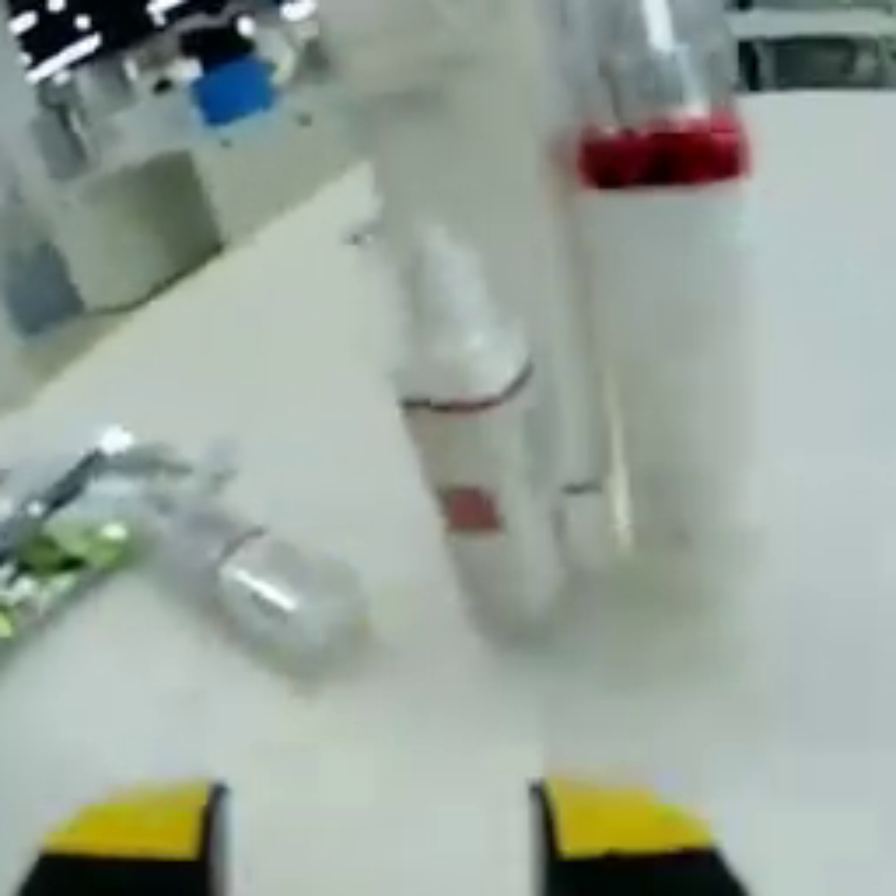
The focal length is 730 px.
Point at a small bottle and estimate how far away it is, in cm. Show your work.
Position in the image: (463, 372)
Endpoints: (417, 445), (534, 411)
Span in pixels = √((534 - 417)² + (445 - 411)²) = 122 px
Physical span ≈ 2.8 cm
Depth = focal length · physical span / span in pixels = 730 · 2.8 / 122 = 16.8 cm
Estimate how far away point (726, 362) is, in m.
0.147
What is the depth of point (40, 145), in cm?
357.4
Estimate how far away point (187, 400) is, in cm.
42.3
